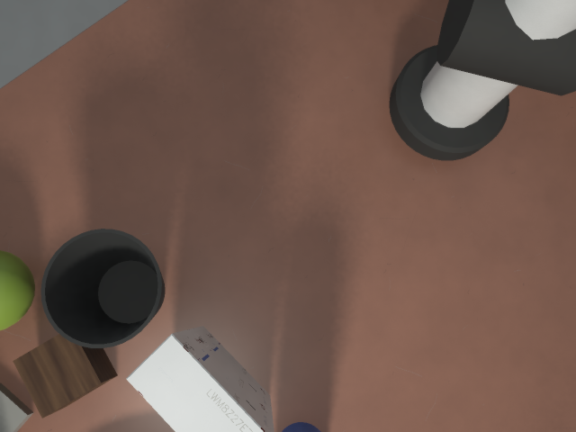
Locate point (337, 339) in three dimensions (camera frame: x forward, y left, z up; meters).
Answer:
(0.506, -0.046, -0.117)

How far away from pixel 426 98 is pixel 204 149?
0.22 metres

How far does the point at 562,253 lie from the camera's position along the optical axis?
531 mm

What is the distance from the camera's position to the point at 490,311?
1.698 ft

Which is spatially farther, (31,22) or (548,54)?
(31,22)

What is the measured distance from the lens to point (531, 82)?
381 mm

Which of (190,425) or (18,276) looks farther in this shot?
(18,276)

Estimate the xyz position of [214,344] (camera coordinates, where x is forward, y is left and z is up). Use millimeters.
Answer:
(458, 63, -110)

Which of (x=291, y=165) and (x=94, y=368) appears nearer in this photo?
(x=94, y=368)

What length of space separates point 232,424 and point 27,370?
0.712 feet

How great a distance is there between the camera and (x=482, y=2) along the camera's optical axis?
34.4cm

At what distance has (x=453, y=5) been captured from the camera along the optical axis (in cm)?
40.2

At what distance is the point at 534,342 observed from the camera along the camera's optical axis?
514mm

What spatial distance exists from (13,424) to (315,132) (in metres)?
0.38

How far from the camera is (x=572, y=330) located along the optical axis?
51.8 centimetres

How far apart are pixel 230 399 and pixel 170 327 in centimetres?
19.6

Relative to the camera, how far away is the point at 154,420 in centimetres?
48.5

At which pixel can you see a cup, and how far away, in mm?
[102,288], 499 mm
